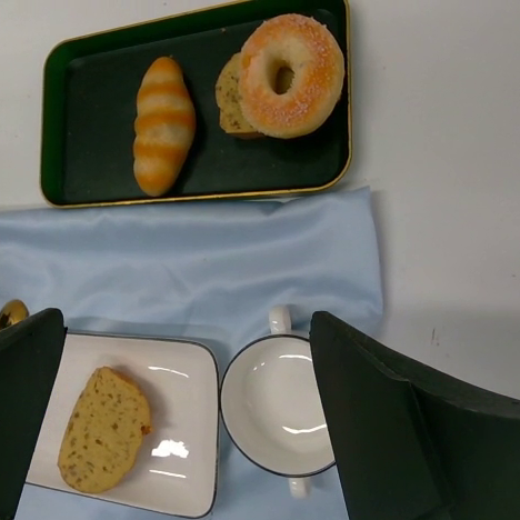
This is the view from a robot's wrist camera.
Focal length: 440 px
Operator: From the camera's view, which side of the cup should I push, right or left, to slide it away from the orange croissant?
A: left
B: right
Robot: A
Operator: After rotating the image 180 degrees, would the doughnut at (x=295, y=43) be shown higher than the cup?
A: yes
B: no
Robot: B
Operator: If you stuck a marker halfway between the orange croissant and the cup, which side of the marker would the orange croissant be on, left or right?
A: left
B: right
Robot: A
Operator: Reading the image line by line, starting at the top like a page of text, which of the cup or the doughnut comes earlier?
A: the doughnut
B: the cup
Robot: A
